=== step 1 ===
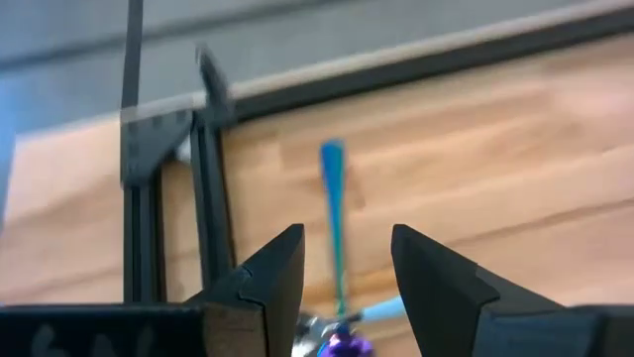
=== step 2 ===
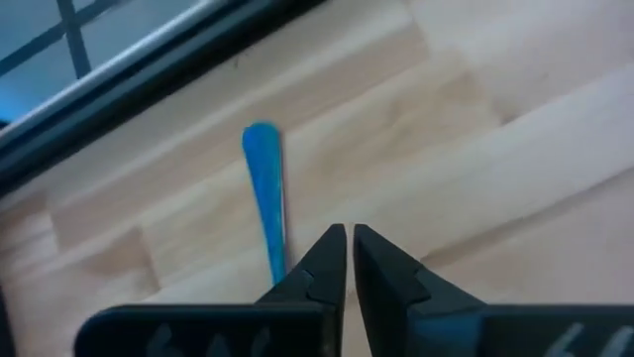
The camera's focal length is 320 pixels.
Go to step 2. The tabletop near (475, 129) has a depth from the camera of 14.2 cm.
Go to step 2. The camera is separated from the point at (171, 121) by 18.0 cm.
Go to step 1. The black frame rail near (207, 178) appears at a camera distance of 24.6 cm.
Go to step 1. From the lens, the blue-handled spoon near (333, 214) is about 24.3 cm away.
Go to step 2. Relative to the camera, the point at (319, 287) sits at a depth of 6.4 cm.
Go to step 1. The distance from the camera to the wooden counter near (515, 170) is 24.1 cm.
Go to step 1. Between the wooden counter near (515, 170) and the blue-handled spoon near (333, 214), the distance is 14.2 cm.
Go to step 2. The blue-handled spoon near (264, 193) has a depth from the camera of 16.1 cm.
